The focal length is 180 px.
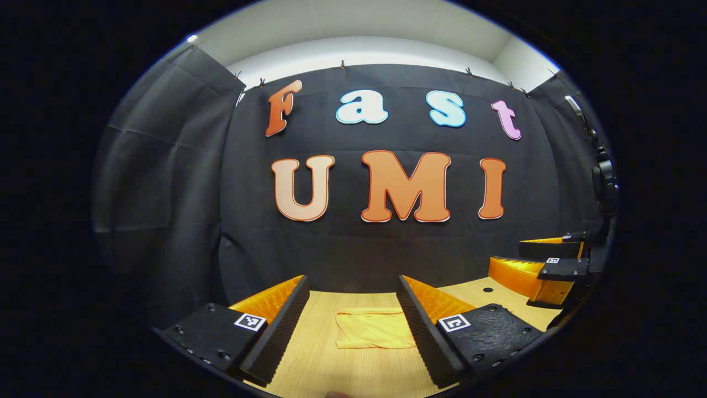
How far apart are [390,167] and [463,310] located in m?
0.667

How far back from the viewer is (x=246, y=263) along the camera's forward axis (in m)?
0.720

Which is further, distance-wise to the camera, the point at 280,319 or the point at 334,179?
the point at 334,179

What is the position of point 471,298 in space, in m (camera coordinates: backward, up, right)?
(-0.535, -0.464, 0.509)

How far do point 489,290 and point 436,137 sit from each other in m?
0.852

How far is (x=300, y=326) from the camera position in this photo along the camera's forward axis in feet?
1.491

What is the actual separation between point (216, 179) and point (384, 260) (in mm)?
971

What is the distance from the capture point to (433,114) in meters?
0.670

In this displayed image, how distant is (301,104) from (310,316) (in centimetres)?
105.5

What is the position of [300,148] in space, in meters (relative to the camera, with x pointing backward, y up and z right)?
(-0.711, 0.274, -0.232)

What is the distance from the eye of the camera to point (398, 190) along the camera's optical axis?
0.687 m

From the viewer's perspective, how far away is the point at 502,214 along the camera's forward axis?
0.636 m

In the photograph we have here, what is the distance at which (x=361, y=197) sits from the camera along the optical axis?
2.316 feet

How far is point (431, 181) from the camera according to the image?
0.680 meters

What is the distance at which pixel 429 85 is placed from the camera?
0.668m

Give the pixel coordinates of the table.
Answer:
(354, 370)

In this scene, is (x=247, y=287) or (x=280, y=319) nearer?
(x=280, y=319)
